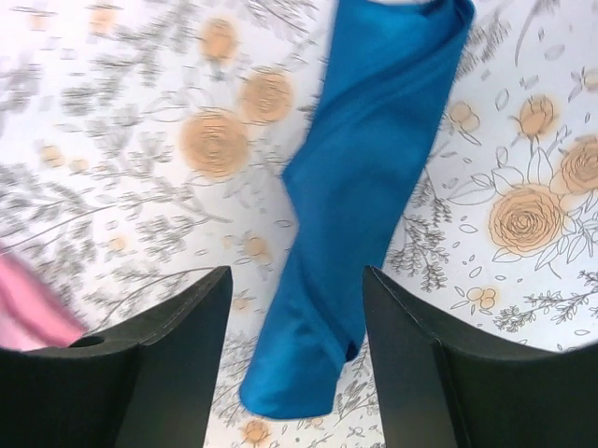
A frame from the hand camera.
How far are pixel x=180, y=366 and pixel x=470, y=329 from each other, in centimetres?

Around 6.9 cm.

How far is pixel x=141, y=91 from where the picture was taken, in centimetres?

Around 21.1 cm.

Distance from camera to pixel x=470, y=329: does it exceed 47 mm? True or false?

True.

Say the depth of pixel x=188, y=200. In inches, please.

Around 8.9 in.

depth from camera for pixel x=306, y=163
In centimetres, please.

Around 19.1 cm.

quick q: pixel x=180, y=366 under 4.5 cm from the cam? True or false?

False.

